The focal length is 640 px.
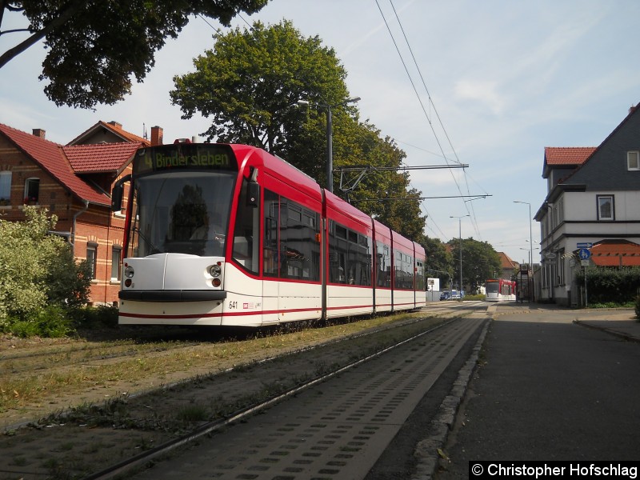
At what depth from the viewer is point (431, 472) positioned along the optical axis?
3.94m

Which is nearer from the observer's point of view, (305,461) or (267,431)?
(305,461)

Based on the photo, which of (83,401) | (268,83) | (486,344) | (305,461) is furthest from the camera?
(268,83)

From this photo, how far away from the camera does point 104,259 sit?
3111cm

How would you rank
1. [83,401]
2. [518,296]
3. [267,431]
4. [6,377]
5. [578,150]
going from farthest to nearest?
[518,296]
[578,150]
[6,377]
[83,401]
[267,431]

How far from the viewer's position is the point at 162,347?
11.4 meters

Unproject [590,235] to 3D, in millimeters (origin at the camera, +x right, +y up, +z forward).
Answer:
(18912, 307, 44469)

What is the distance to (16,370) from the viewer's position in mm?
8414

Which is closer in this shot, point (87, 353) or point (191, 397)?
point (191, 397)

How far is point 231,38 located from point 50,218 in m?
22.3

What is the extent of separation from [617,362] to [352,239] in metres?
11.0

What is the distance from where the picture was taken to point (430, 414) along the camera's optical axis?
231 inches

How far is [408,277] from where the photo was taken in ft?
100

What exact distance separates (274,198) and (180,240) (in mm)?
2469

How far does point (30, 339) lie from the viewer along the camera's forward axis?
13.4 metres

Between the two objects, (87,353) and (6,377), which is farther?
(87,353)

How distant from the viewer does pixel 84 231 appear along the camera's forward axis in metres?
29.8

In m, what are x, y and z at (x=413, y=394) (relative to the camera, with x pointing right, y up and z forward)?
(1.02, -1.68, 6.95)

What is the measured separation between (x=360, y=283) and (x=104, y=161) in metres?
17.3

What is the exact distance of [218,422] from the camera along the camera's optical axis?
526 centimetres

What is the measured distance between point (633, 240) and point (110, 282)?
3436cm

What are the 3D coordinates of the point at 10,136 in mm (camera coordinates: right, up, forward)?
(-14750, 4942, 30375)

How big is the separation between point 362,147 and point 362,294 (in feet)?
74.5
